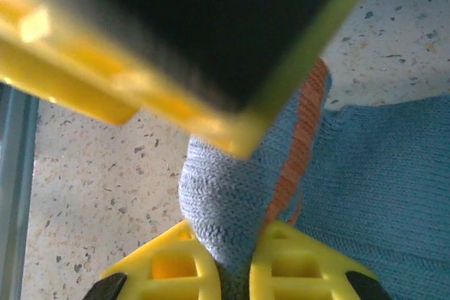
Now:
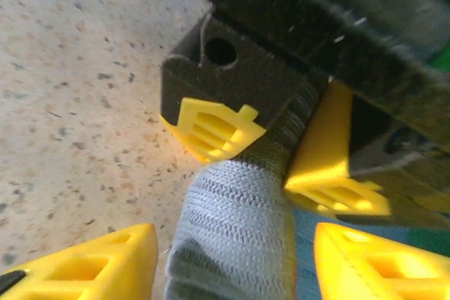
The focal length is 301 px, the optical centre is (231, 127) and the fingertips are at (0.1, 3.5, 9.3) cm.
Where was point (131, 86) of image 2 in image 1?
[156, 150]
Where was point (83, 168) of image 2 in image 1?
[125, 229]
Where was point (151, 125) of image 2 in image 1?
[173, 178]
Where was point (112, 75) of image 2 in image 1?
[144, 146]
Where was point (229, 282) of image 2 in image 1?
out of view
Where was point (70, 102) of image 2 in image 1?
[117, 177]
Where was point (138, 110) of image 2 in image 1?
[162, 169]
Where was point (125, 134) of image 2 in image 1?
[154, 192]
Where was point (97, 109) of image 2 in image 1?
[134, 177]
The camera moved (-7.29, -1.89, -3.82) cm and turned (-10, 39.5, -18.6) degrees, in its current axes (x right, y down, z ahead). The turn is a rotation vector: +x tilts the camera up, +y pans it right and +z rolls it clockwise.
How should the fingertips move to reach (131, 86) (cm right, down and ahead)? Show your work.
Same point in image 1: (156, 150)
Lens distortion: small
Corrected for the turn = (156, 150) rotated by (10, -39.5, 18.6) degrees = (-170, 2)
Shift in x = -170 - 131 = -301 px
Pixels from centre = -170 - 231 = -401 px
Depth = (focal length · move right - pixels from centre · move ahead) / shift = (301 · (-7.29) - (-401) · (-3.82)) / (-301) = (-2194.29 - 1531.82) / (-301) = -3726.11 / (-301) = 12.4 cm
Right of the camera = (x - centre x) · depth / focal length = (131 - 231) · 12.4 / 301 = -4.1 cm
Down from the camera = (y - centre y) · depth / focal length = (86 - 127) · 12.4 / 301 = -1.7 cm
Offset = (right, down, depth) - fingertips = (-4.1, -1.7, 12.4) - (0.1, 3.5, 9.3) = (-4.2, -5.2, 3.1) cm
Would closing now pinch that exact spot? no
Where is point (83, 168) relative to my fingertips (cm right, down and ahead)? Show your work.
Same point in image 1: (125, 229)
Lens distortion: small
Corrected for the turn = (125, 229) rotated by (10, -39.5, 18.6) degrees = (-300, 111)
Shift in x = -300 - 83 = -383 px
Pixels from centre = -300 - 231 = -531 px
Depth = (focal length · move right - pixels from centre · move ahead) / shift = (301 · (-7.29) - (-531) · (-3.82)) / (-383) = (-2194.29 - 2028.42) / (-383) = -4222.71 / (-383) = 11.0 cm
Right of the camera = (x - centre x) · depth / focal length = (83 - 231) · 11.0 / 301 = -5.4 cm
Down from the camera = (y - centre y) · depth / focal length = (168 - 127) · 11.0 / 301 = 1.5 cm
Offset = (right, down, depth) - fingertips = (-5.4, 1.5, 11.0) - (0.1, 3.5, 9.3) = (-5.5, -2.0, 1.7) cm
Would closing now pinch that exact spot? no
